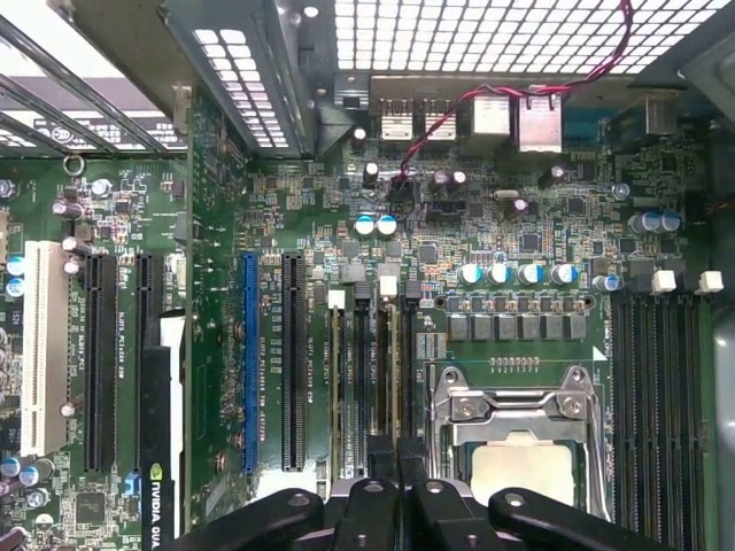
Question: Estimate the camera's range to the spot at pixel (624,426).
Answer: About 19.4 centimeters.

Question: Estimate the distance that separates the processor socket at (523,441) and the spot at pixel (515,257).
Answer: I'd say 7.9 centimeters.

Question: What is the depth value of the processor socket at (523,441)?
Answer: The processor socket at (523,441) sits about 19.1 centimeters away.

